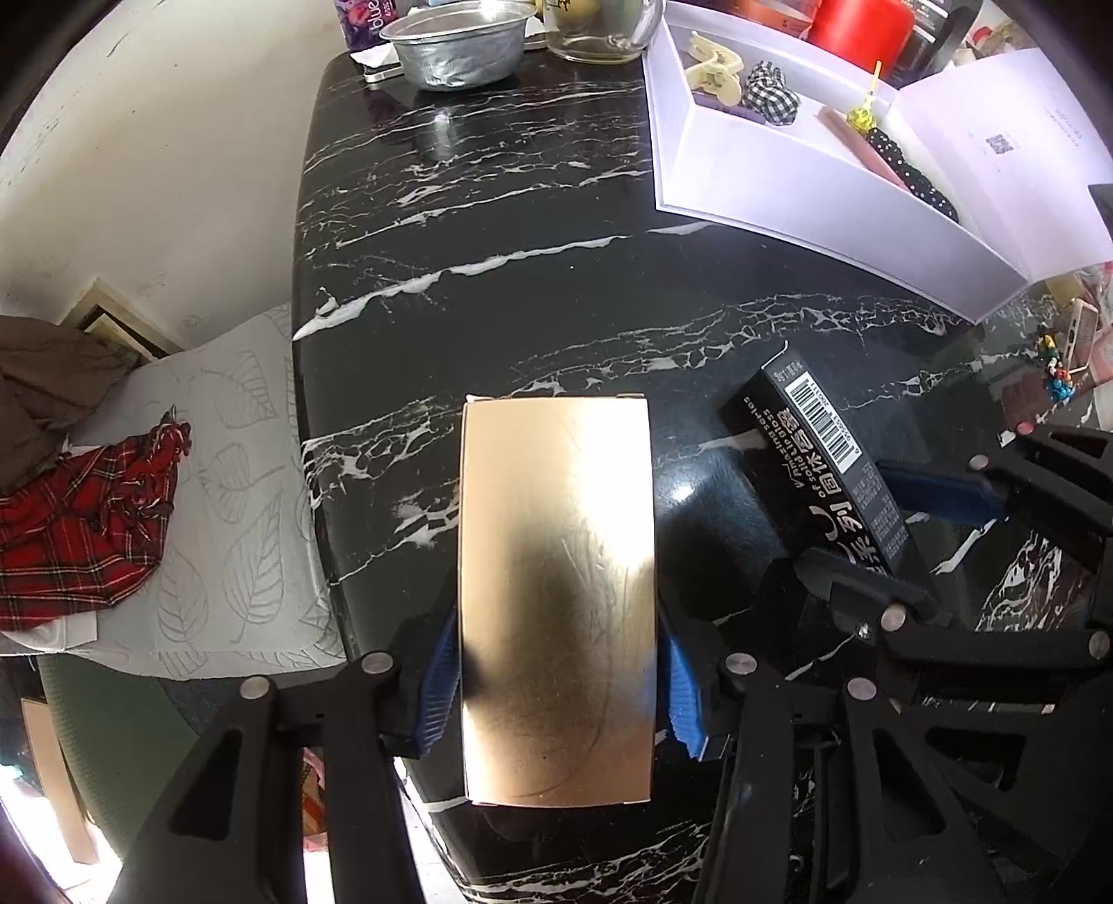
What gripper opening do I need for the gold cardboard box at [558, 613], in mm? Looks like 43 mm.
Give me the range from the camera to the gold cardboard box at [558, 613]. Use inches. Roughly 3.5 in from the viewpoint.
